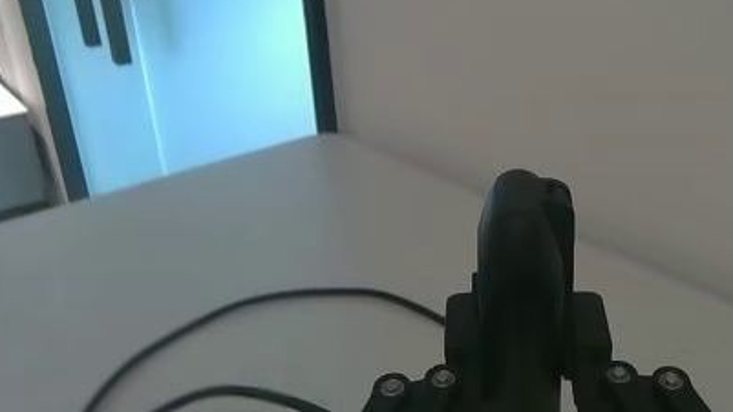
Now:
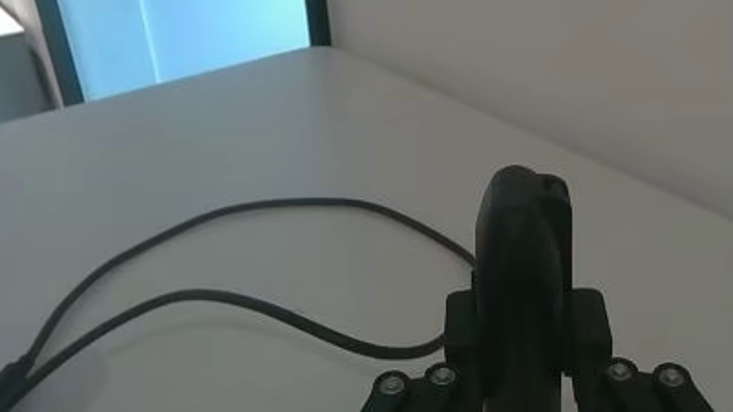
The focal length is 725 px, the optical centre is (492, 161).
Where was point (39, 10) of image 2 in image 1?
[43, 91]
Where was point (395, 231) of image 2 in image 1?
[408, 321]
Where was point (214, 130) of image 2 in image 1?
[229, 221]
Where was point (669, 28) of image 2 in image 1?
[663, 122]
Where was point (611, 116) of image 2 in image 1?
[610, 202]
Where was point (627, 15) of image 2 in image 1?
[623, 109]
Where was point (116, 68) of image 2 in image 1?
[119, 148]
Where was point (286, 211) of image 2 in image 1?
[302, 302]
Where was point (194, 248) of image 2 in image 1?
[216, 341]
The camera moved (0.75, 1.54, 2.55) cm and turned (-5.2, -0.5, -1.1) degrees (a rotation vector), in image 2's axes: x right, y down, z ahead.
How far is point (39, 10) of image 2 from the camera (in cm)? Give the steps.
Same point in image 1: (43, 91)
Lens distortion: small
Corrected for the turn = (43, 91) rotated by (5.2, 0.5, 1.1) degrees = (48, 16)
Disparity in x = 48 - 39 = 9 px, too small to triangulate
Estimated depth: about 185.5 cm
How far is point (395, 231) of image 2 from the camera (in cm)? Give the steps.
Same point in image 1: (408, 321)
Lens distortion: small
Corrected for the turn = (408, 321) rotated by (5.2, 0.5, 1.1) degrees = (413, 252)
Disparity in y = 252 - 231 = 21 px
Pixels from centre = 252 - 161 = 91 px
Depth = (focal length * move down - pixels from centre * move ahead) / disparity = (725 * 1.54 - 91 * 2.55) / 21 = (1116.5 - 232.05) / 21 = 884.45 / 21 = 42.1 cm
